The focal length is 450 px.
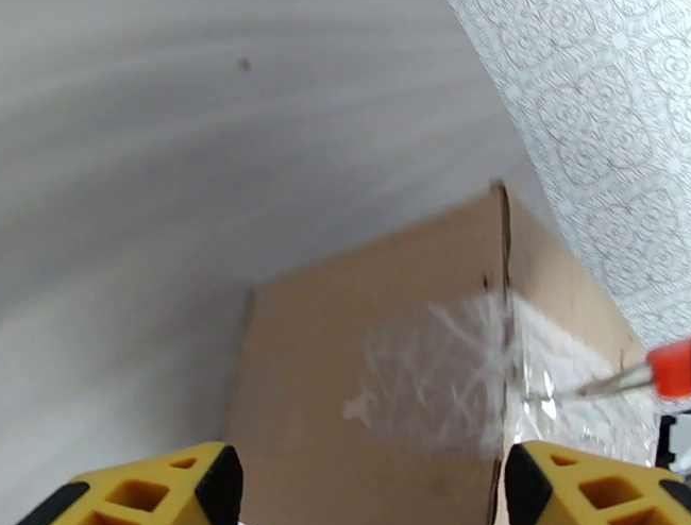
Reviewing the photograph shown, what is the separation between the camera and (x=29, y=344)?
0.163 m

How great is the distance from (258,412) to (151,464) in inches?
5.42

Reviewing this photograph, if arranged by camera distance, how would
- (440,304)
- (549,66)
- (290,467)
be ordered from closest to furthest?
(440,304) → (290,467) → (549,66)

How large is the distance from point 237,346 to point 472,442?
15.7 centimetres

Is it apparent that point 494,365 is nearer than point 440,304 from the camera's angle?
Yes

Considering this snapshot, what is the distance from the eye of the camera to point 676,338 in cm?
63.3

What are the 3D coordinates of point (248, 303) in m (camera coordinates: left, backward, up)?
(0.056, -0.254, -0.023)

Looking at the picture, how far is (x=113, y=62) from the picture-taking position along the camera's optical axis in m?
0.223

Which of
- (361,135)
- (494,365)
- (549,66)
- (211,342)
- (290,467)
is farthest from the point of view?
(549,66)

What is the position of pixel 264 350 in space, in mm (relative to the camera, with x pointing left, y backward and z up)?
(42, -225, -45)

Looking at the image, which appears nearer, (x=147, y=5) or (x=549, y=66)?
(x=147, y=5)

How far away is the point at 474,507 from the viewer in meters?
0.107

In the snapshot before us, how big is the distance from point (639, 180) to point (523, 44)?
288 millimetres

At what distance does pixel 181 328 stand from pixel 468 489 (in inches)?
6.52

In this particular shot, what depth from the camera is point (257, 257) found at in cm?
26.5

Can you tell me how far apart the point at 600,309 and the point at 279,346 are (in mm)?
156

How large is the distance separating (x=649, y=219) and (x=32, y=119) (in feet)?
2.582

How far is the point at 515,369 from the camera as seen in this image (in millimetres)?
122

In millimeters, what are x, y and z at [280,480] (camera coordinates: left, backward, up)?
(29, -176, -95)

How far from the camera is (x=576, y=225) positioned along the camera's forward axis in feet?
2.248

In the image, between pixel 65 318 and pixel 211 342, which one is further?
pixel 211 342

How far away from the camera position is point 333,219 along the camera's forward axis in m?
0.316

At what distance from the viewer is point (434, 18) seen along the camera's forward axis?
21.06 inches
